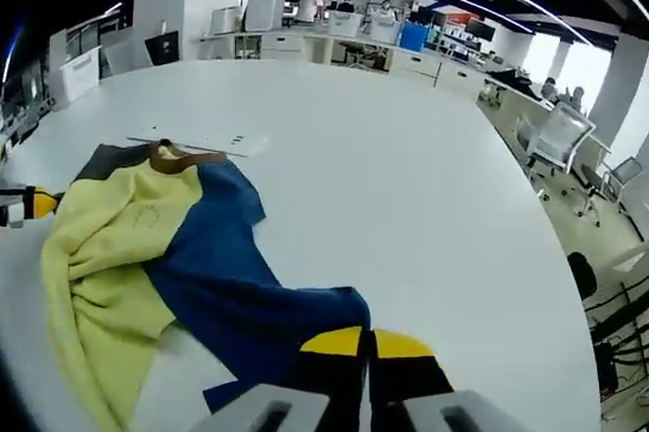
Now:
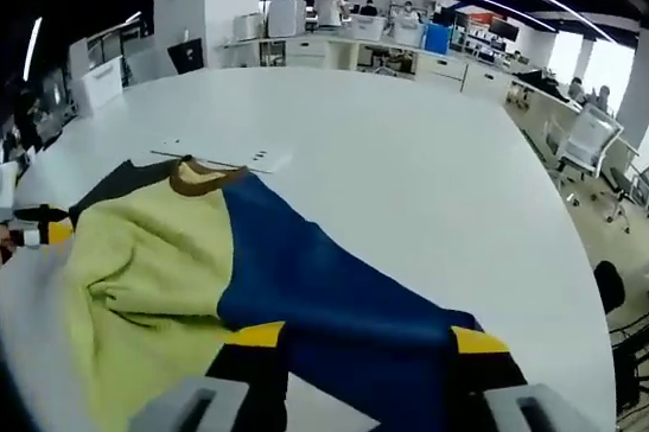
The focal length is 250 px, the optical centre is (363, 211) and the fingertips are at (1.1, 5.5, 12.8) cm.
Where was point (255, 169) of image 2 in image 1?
[232, 152]
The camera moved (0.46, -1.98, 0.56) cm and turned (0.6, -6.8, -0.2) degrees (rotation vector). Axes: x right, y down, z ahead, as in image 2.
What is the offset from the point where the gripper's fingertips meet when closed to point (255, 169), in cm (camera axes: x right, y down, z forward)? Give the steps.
Same point in image 1: (232, 152)
Lens distortion: too large to triangulate
Depth by eye ~ 30.8 cm
Right of the camera ~ -14.4 cm
Down from the camera ~ -5.6 cm
From the fingertips = (right, down, depth) - fingertips = (-14.4, -5.6, 30.8) - (1.1, 5.5, 12.8) = (-15.5, -11.1, 18.0) cm
Would the fingertips close on that exact spot? no
